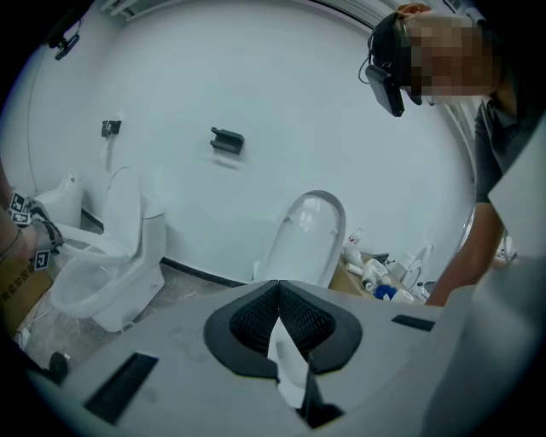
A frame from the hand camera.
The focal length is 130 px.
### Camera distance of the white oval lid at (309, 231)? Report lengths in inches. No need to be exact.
23 inches

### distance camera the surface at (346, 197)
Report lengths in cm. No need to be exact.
76 centimetres

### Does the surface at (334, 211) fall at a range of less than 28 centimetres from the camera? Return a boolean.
False

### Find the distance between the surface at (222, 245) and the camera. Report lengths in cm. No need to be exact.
84 centimetres

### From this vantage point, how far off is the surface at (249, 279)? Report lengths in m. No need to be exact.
0.96 metres

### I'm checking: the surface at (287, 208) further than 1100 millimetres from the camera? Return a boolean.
False

